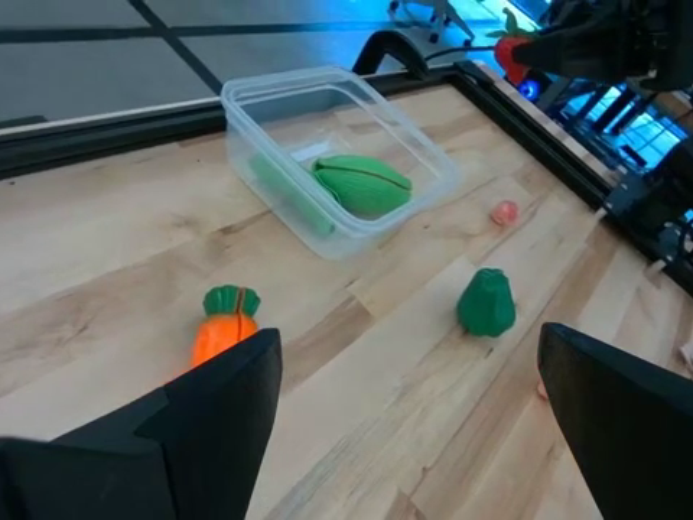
[request] Which way, and how far, should the hand shift sideways to be centered on the orange toy carrot (centimetres)? Roughly is fine.
[reply] 9 centimetres left, approximately.
[request] Distance the end effector must still advance to draw level with the orange toy carrot (centimetres)? Roughly is fine.
[reply] Approximately 16 centimetres.
